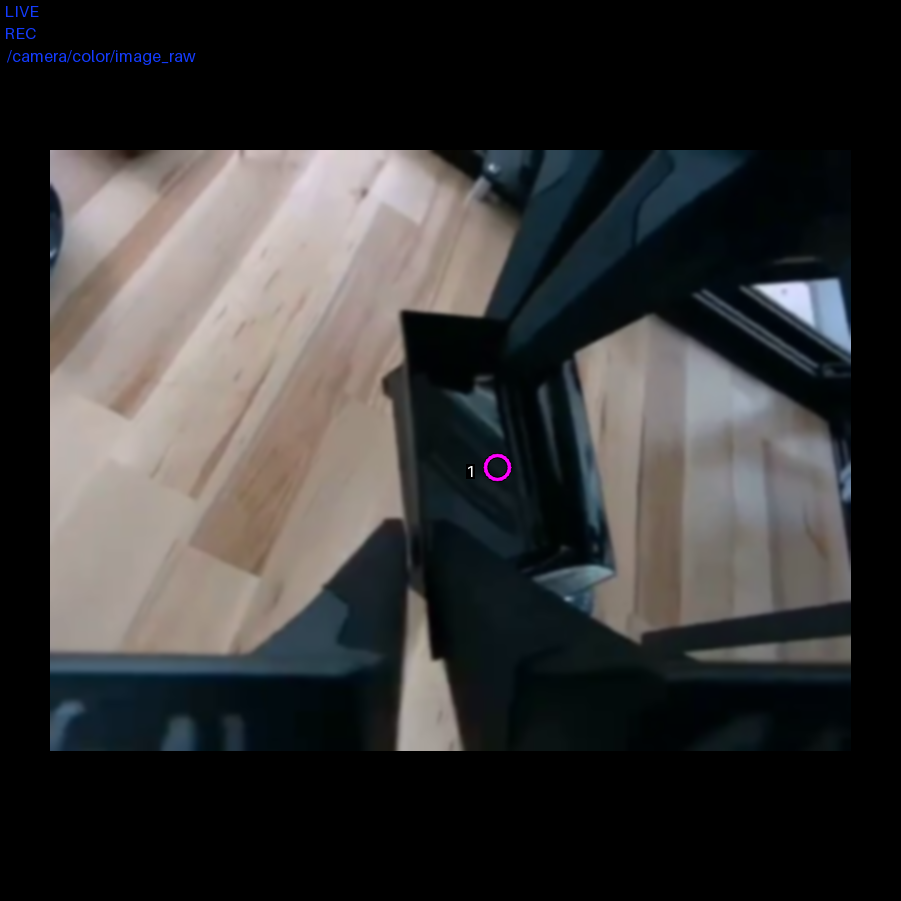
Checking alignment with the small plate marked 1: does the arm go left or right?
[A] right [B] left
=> [A] right
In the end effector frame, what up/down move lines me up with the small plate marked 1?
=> 10 millimetres up
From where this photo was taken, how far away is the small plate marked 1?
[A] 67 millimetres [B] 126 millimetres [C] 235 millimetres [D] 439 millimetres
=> [B] 126 millimetres
